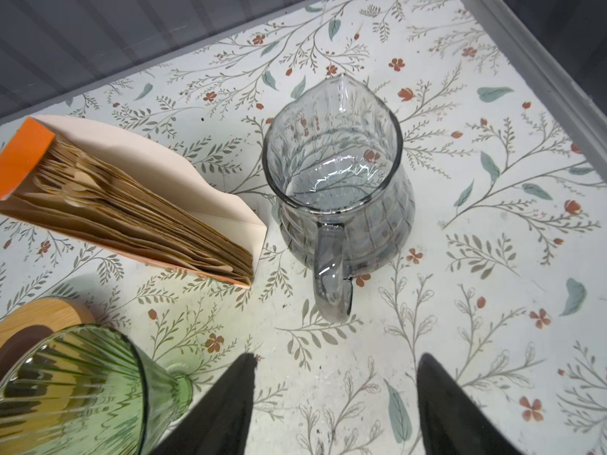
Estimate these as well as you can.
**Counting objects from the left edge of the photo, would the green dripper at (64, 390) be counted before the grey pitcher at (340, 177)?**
yes

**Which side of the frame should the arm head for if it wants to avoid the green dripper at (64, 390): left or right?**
right

